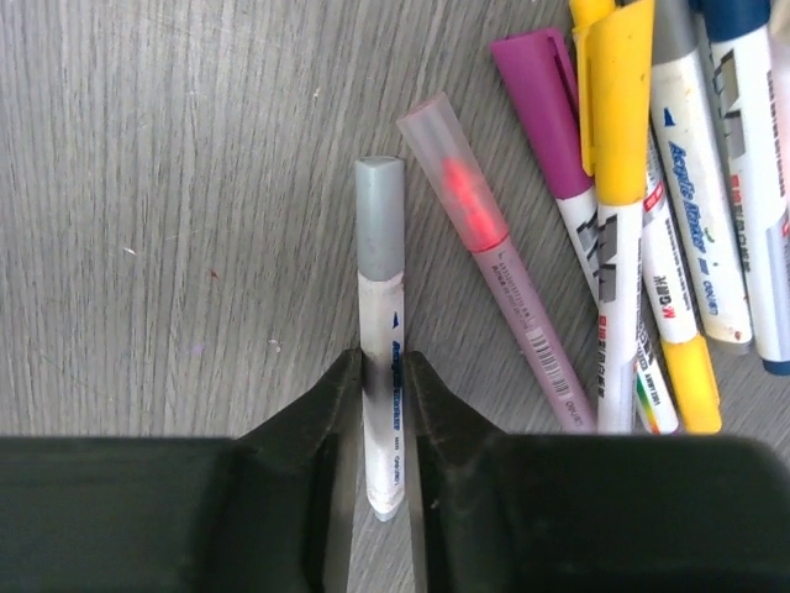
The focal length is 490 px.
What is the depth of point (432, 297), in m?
0.143
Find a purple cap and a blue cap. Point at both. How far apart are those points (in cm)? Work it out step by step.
Purple cap: pixel (533, 61), depth ≈ 10.7 cm
Blue cap: pixel (731, 19), depth ≈ 9.8 cm
Difference in the image plane ≈ 3.8 cm
Depth difference = 10.7 − 9.8 = 0.9 cm
Total distance = √(difference in the image plane² + depth difference²) = √(3.8² + 0.9²) = 3.9 cm
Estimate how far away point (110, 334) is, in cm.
14.2
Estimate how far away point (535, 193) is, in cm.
13.1
